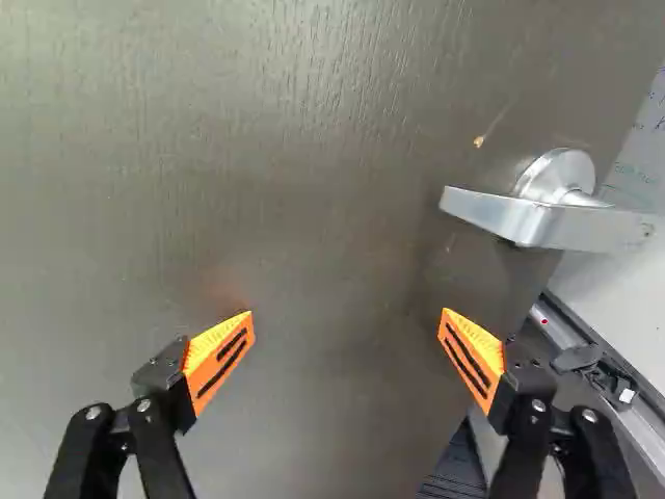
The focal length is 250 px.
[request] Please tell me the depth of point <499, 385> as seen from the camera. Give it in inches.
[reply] ~4.5 in
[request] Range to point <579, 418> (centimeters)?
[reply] ~9.7 cm
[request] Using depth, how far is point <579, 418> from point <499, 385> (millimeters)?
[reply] ~30 mm
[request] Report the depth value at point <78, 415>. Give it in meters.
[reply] ~0.097 m
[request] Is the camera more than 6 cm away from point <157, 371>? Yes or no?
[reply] yes
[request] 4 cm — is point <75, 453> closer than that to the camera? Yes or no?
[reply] no
